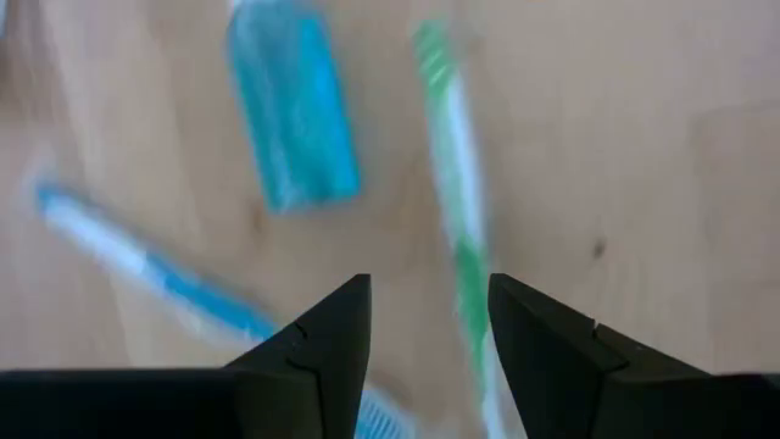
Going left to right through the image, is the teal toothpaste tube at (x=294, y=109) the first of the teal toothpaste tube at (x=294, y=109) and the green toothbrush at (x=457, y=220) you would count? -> yes
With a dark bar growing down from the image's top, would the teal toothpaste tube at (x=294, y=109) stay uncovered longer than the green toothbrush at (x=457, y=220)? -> no
